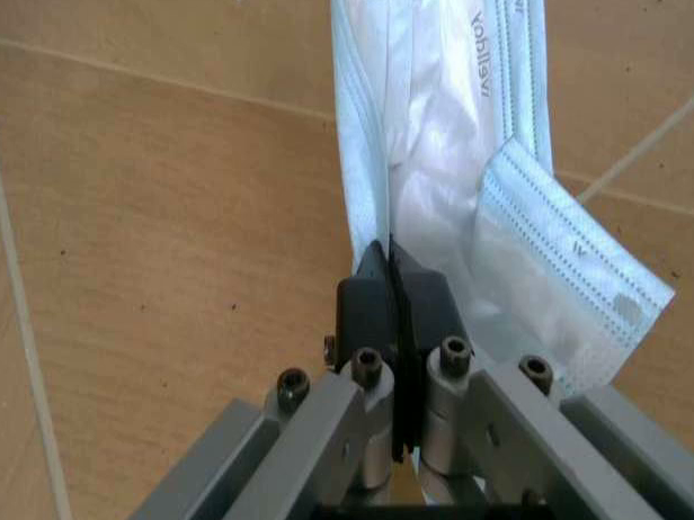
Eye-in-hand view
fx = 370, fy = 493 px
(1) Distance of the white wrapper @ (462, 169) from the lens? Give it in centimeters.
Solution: approx. 14.5 cm
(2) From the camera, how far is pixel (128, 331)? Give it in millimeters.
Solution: approx. 141 mm
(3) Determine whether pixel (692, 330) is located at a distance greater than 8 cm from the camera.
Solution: yes
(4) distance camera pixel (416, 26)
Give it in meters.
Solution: approx. 0.146 m
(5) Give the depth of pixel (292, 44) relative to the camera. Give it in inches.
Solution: approx. 7.2 in
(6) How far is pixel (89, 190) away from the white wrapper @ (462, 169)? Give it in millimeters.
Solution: approx. 160 mm
